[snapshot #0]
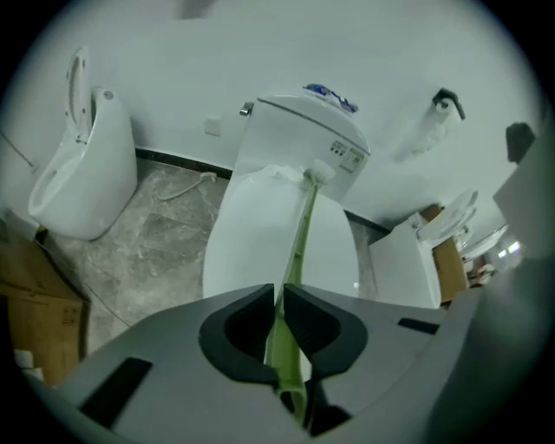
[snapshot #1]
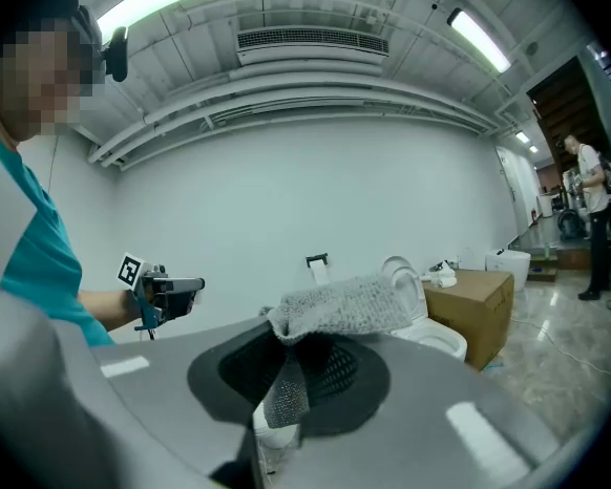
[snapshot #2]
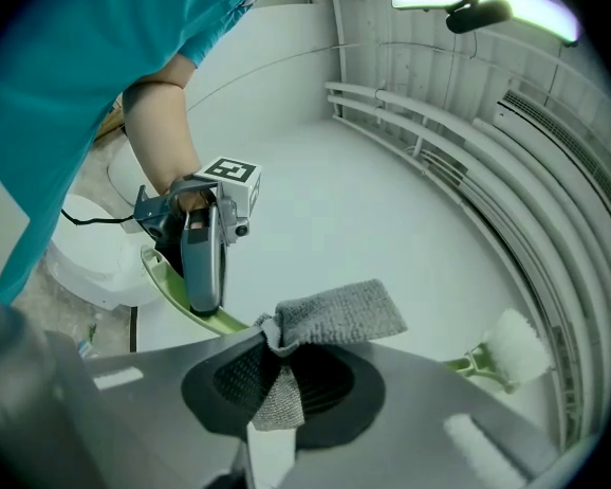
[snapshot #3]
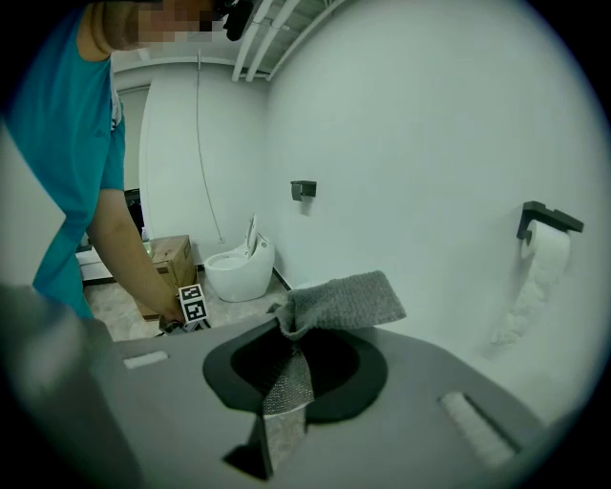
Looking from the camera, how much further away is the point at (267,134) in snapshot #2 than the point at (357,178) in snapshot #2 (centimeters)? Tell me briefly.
65.0 centimeters farther.
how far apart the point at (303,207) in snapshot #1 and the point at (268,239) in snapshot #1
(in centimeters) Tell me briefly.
Just about 42.4 centimeters.
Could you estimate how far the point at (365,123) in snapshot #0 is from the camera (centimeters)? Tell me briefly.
Roughly 47.1 centimeters.
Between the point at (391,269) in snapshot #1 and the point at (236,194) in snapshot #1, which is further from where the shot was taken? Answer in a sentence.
The point at (236,194) in snapshot #1 is more distant.
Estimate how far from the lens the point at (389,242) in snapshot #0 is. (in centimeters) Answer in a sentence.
The camera is 83.2 centimeters from the point at (389,242) in snapshot #0.
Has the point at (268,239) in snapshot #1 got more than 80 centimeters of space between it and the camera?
yes
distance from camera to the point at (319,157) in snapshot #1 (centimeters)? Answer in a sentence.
The depth is 147.1 centimeters.
